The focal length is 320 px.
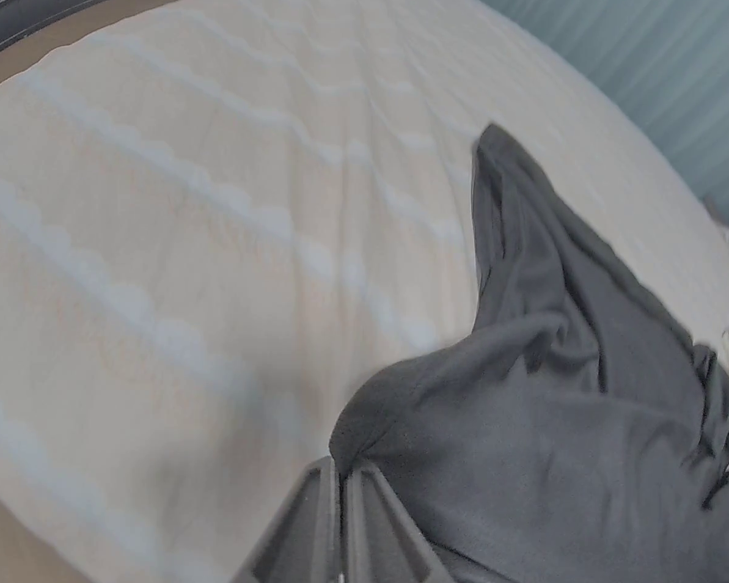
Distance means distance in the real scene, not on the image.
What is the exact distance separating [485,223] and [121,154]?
9.50 inches

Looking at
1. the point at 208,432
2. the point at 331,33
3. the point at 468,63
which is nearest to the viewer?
the point at 208,432

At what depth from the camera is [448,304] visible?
0.179 meters

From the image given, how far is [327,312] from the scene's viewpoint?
5.85 inches

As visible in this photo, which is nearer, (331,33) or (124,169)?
(124,169)

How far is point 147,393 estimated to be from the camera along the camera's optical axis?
105 millimetres

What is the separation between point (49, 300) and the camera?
101mm

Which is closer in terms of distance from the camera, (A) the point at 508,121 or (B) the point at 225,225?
(B) the point at 225,225

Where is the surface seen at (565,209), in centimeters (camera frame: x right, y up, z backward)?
(18.2, 7.4, -25.9)

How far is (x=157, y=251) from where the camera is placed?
13.1 centimetres

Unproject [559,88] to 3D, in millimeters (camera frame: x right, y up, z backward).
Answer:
(422, 431, -556)

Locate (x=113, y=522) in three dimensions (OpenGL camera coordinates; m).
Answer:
(-0.094, -0.089, -0.081)

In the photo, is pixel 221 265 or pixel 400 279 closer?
pixel 221 265

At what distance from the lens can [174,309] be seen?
0.123 meters

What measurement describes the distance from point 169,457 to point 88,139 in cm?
18.6

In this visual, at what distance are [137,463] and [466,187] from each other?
0.264m

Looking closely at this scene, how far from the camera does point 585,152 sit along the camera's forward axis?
0.409 m

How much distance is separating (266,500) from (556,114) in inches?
24.05

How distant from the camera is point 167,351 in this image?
0.115 meters

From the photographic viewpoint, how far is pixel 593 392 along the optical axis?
0.598 feet

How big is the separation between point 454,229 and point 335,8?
1.206 ft

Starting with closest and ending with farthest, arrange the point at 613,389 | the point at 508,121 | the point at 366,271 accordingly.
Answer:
the point at 366,271 < the point at 613,389 < the point at 508,121

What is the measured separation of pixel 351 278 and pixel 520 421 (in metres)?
0.117
